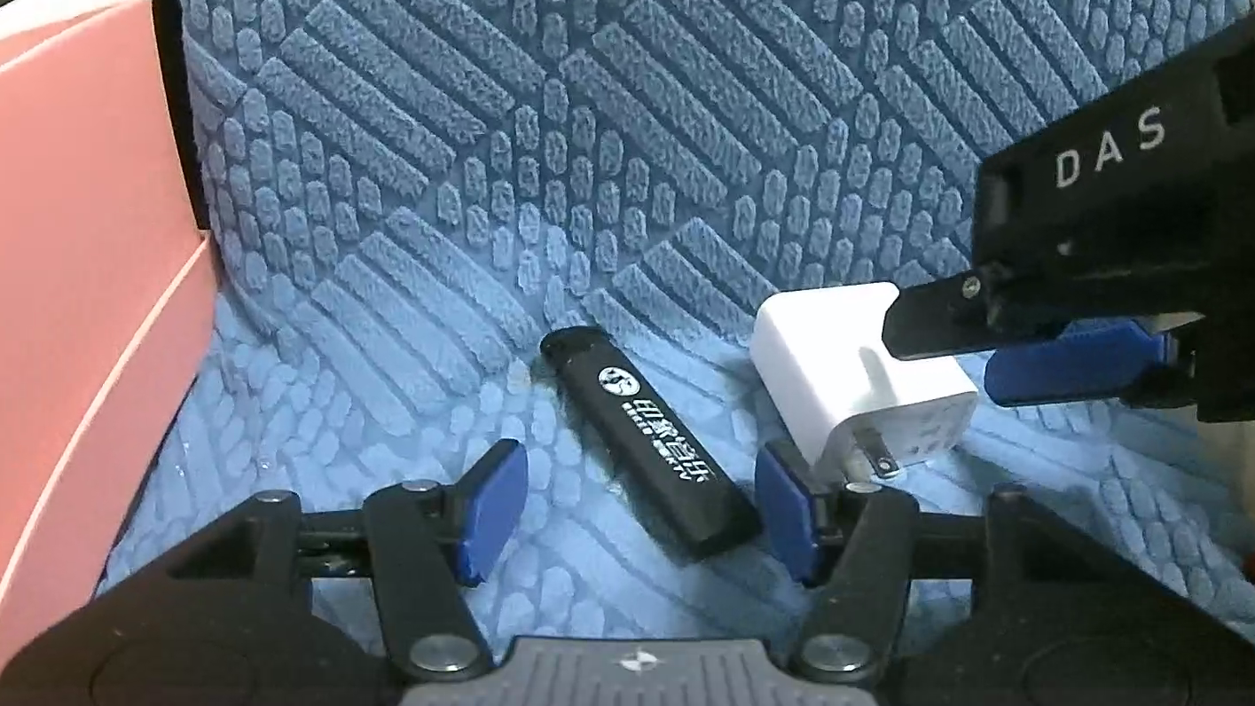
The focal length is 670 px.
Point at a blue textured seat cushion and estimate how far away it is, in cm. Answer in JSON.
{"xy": [609, 100], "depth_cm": 18.7}
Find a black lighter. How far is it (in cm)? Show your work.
Location: (647, 439)
Edge pixels: (616, 462), (676, 415)
Apparent size = sqrt((676 - 616)^2 + (462 - 415)^2) = 76 px
Real size: about 2.1 cm
Distance = focal length * real size / apparent size = 670 * 2.1 / 76 = 18.5 cm
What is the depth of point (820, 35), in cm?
17.5
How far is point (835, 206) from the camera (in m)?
0.203
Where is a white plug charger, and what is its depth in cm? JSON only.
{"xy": [858, 388], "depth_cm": 16.5}
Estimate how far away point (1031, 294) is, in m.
0.108
